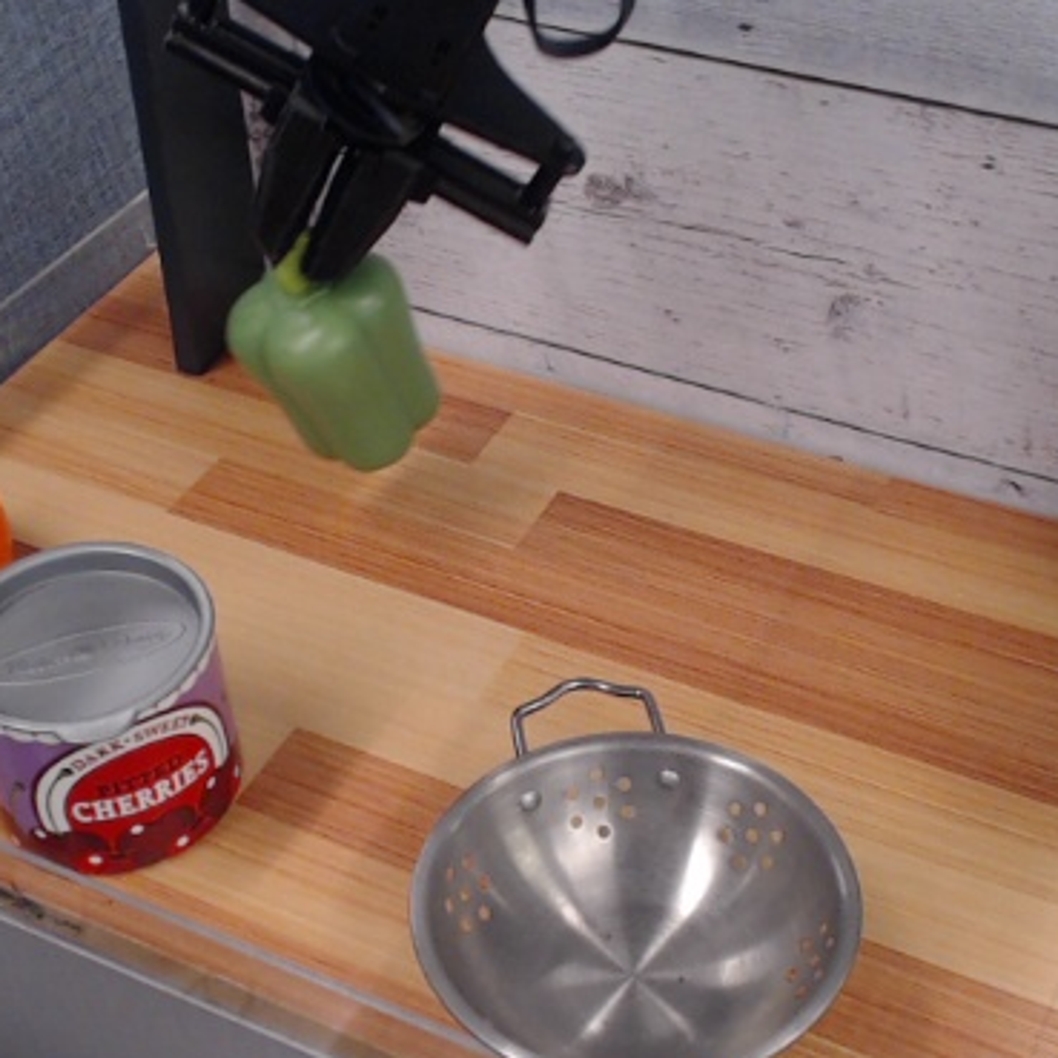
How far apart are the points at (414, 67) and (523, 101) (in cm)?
3.6
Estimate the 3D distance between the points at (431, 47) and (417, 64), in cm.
0.6
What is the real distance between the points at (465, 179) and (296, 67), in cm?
4.9
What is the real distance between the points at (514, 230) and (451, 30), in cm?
6.1
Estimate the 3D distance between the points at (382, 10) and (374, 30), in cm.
0.6
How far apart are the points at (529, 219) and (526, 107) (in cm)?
2.7
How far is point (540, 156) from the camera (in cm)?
42.3
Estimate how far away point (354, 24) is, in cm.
39.8
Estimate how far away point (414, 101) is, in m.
0.411
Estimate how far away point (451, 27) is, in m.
0.394
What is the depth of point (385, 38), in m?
0.400
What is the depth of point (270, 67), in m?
0.421
